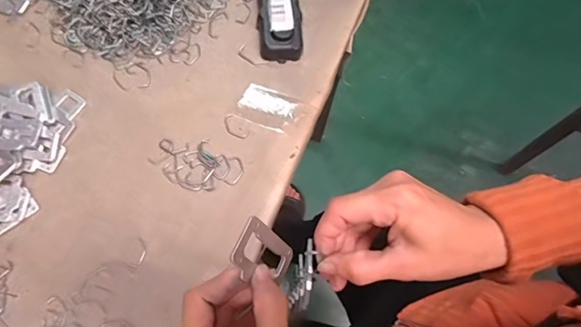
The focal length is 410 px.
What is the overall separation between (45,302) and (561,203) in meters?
0.438

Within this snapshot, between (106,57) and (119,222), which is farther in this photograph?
(106,57)

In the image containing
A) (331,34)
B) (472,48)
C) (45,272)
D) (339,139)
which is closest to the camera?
(45,272)

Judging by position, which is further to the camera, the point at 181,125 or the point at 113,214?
the point at 181,125

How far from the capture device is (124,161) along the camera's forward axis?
440 mm

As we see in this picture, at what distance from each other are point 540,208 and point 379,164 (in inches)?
42.00

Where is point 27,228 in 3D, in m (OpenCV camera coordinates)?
(-0.275, 0.068, 0.408)

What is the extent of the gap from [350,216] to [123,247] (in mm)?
256

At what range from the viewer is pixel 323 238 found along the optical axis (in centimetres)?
27.3

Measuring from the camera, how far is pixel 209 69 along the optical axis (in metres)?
0.491

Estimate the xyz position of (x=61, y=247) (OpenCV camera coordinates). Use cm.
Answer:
(-23.5, 8.6, 40.3)

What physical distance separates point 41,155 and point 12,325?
0.569 feet

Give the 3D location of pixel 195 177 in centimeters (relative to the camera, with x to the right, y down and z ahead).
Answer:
(-10.3, 1.5, 43.6)

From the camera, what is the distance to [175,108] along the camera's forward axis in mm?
470

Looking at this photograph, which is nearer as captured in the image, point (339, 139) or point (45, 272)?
point (45, 272)

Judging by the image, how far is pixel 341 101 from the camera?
1.384 m

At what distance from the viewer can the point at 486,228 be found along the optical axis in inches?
10.76

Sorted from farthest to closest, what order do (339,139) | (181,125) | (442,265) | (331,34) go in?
(339,139), (331,34), (181,125), (442,265)

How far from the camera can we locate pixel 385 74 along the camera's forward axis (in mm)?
1471

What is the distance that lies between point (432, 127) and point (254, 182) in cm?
112.5

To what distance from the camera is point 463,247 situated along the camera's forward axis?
26.1cm

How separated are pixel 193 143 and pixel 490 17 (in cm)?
160.6

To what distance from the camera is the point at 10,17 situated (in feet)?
1.652
